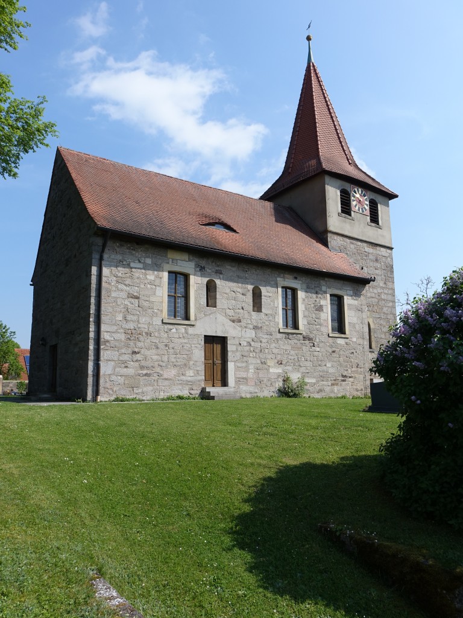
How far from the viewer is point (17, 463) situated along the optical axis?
256 inches

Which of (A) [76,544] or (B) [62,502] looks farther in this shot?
(B) [62,502]

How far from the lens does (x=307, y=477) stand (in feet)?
21.5

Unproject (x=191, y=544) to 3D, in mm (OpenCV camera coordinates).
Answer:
(-410, 2406, 4875)

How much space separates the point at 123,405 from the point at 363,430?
596 centimetres

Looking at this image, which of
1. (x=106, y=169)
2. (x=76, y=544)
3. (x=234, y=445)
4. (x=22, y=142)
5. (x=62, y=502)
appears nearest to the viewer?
(x=76, y=544)

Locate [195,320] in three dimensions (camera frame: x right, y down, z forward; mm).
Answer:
(-1162, 381, 15461)

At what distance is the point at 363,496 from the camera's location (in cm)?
589

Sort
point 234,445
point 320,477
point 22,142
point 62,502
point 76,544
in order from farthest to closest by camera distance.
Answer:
point 22,142 → point 234,445 → point 320,477 → point 62,502 → point 76,544

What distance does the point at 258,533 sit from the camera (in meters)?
5.16

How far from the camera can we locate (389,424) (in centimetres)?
978

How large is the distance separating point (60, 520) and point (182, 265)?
439 inches

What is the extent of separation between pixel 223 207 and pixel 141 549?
16399 mm

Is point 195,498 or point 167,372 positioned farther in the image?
point 167,372

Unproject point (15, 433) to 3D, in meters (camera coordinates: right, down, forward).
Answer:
(-3.65, 2.10, 8.08)

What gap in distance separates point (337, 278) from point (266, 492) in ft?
47.7

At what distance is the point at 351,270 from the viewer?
20203 mm

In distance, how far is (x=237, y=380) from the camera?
16.2 m

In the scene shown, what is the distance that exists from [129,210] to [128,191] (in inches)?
70.3

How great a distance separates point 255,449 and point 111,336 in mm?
7340

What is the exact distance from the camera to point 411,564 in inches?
171

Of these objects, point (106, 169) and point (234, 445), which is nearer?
point (234, 445)

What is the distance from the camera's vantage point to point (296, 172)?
78.1 ft
